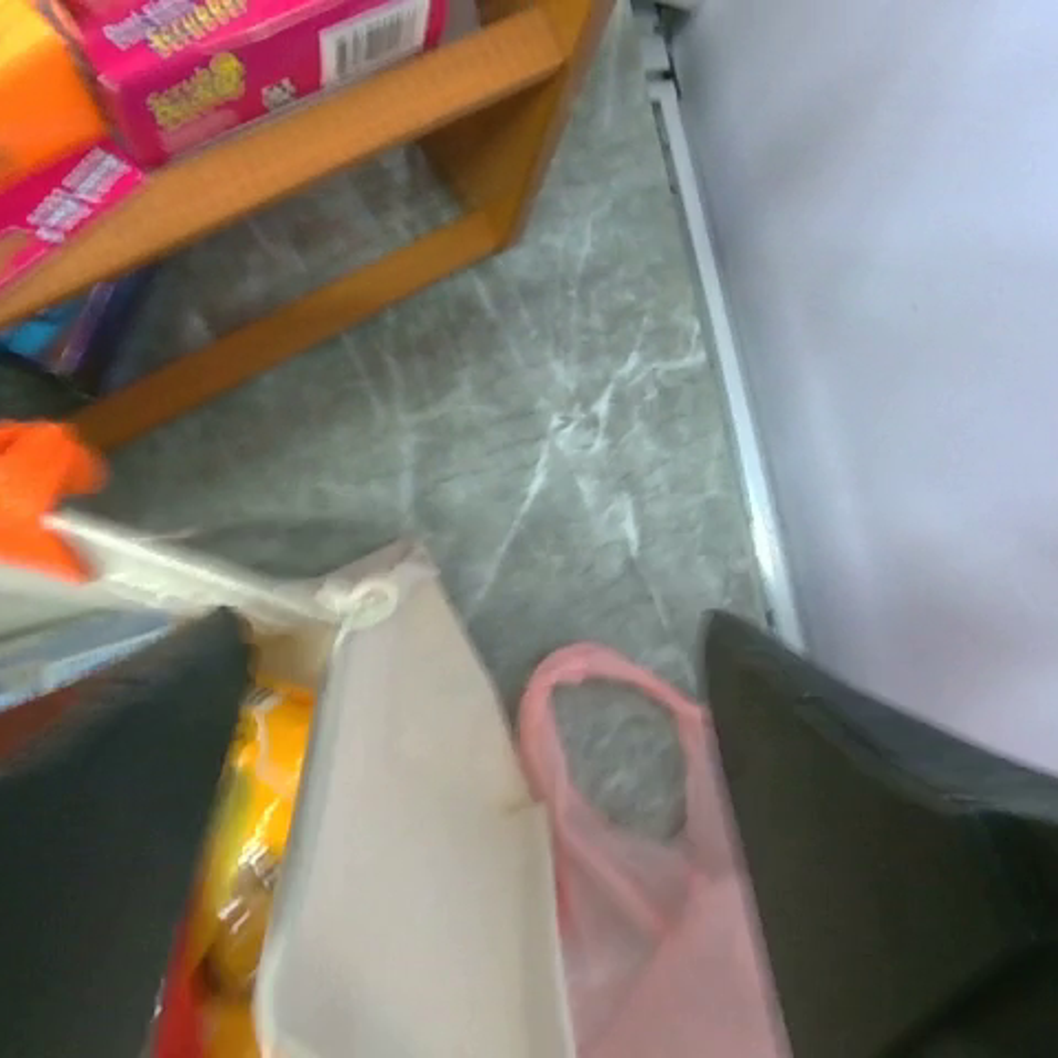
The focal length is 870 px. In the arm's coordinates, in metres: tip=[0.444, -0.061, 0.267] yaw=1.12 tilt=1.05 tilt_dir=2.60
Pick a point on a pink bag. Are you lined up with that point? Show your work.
Pink bag: at (629, 884)
Where the gripper would land if lowered straight down: (408, 658)
Error right in the picture ≈ 0.103 m
Error up in the picture ≈ -0.103 m
Picture right, in the arm's axes = (cos(yaw), sin(yaw)) = (cos(1.12), sin(1.12)) = (0.436, 0.900)
Picture up, in the arm's axes = (-sin(yaw), cos(yaw)) = (-0.900, 0.436)
Move = error right × picture right + error up × picture up = 0.103 × (0.436, 0.900) + (-0.103) × (-0.900, 0.436) = (0.138, 0.048) m
Goal = tip + move = (0.444, -0.061) + (0.138, 0.048) = (0.582, -0.013) m
Distance to move = √(0.138² + 0.048²) = 0.146 m
Lined up (within 0.02 m)? 0.146 ≥ 0.02, so no
